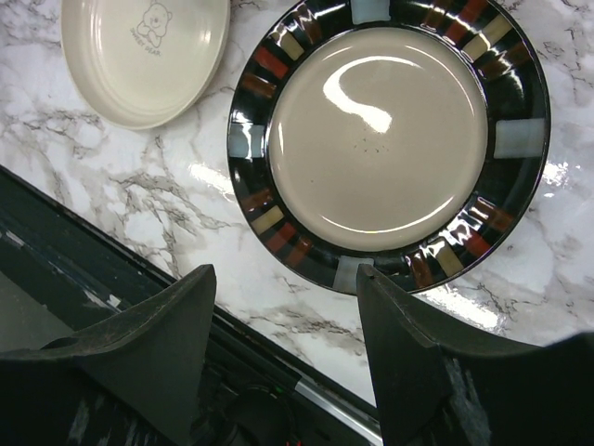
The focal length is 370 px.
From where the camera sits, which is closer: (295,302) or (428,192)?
(428,192)

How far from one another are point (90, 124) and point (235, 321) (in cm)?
26.9

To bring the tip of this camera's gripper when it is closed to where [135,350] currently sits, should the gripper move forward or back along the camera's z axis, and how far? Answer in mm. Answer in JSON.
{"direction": "back", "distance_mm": 71}

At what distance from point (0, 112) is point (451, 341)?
1.902 ft

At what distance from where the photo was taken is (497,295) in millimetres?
272

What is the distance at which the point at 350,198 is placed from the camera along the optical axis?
0.280 metres

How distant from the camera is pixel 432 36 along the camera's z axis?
24.1 centimetres

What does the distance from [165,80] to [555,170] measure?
1.126 ft

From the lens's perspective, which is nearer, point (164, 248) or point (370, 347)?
point (370, 347)

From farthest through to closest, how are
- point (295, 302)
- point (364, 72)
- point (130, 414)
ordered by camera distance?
1. point (295, 302)
2. point (364, 72)
3. point (130, 414)

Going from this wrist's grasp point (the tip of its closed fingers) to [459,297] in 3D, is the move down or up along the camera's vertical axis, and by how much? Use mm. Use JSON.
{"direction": "down", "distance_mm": 37}

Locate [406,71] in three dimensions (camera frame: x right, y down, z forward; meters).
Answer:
(0.075, -0.108, 0.255)

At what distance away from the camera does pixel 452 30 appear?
0.764 feet

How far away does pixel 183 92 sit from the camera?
351 mm

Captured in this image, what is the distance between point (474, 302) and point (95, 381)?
0.908 ft

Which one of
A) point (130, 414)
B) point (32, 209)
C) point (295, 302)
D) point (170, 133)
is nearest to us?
point (130, 414)

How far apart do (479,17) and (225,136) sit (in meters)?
0.219

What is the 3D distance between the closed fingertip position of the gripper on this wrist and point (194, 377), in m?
0.051

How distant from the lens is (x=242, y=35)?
1.054 feet

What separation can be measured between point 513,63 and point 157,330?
0.242 meters

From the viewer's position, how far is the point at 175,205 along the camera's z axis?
370 mm

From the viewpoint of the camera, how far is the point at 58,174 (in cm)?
42.7

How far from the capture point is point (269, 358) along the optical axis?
1.156ft

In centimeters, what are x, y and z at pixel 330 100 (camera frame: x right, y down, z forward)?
(2.4, -9.4, 27.7)

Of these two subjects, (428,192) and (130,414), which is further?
(428,192)

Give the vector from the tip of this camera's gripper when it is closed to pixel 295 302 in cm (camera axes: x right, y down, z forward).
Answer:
(0.2, 5.1, 18.5)

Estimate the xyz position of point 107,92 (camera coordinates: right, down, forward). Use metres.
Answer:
(-0.206, -0.141, 0.386)
